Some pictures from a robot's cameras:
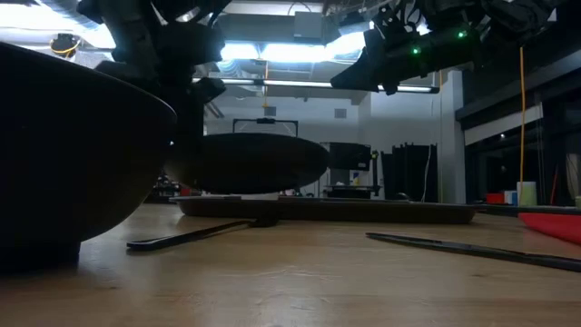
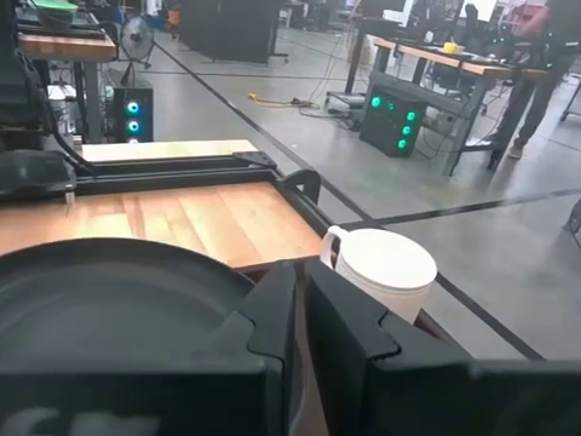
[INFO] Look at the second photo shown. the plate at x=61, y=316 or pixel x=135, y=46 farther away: Pixel x=135, y=46.
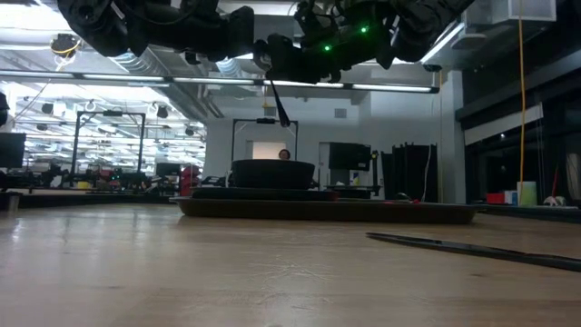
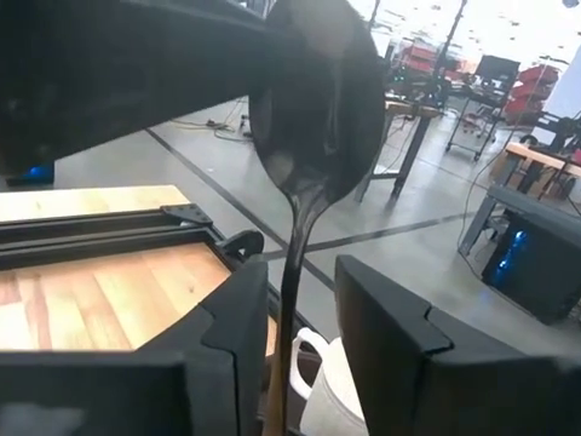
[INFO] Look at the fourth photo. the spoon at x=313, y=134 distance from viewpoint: 0.4ft.
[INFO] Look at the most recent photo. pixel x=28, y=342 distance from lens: 1.1ft.
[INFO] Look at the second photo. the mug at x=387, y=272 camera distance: 1.1ft.
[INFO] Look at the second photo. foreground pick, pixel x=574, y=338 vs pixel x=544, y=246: Pixel x=574, y=338.
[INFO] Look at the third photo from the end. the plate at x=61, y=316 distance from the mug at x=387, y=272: 0.9ft.
